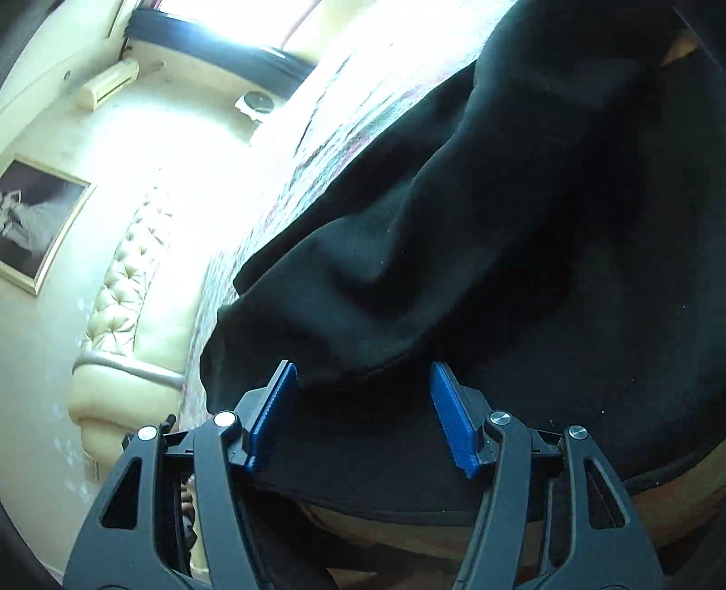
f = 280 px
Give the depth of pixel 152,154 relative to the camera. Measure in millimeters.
1457 millimeters
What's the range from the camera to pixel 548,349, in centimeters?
8.9 centimeters
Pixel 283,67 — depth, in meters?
2.039 meters
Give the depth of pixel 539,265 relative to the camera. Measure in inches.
3.9 inches
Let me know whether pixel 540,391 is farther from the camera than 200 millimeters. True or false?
False
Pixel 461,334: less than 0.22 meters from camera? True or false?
True
